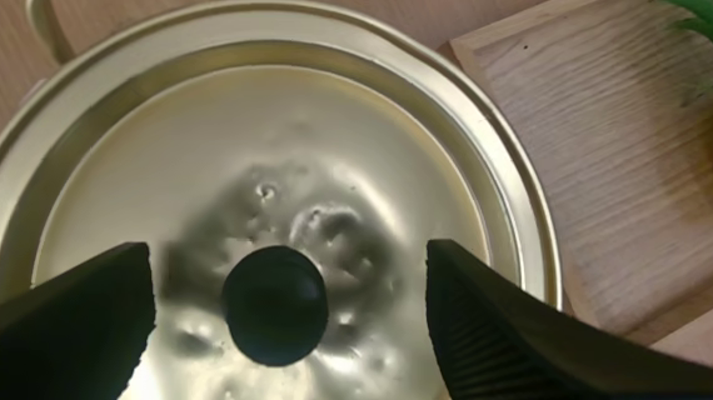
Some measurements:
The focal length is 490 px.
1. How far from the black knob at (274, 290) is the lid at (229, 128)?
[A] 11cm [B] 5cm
[B]
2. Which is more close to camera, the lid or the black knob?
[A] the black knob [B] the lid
[A]
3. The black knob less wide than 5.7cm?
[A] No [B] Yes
[B]
